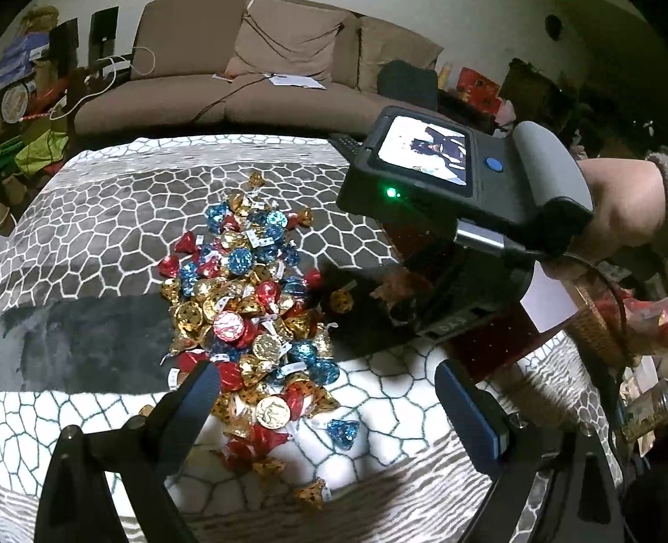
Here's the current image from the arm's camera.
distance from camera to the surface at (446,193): 10 centimeters
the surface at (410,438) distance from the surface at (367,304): 13 centimeters
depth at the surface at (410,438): 18 centimeters
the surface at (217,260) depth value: 21 centimeters
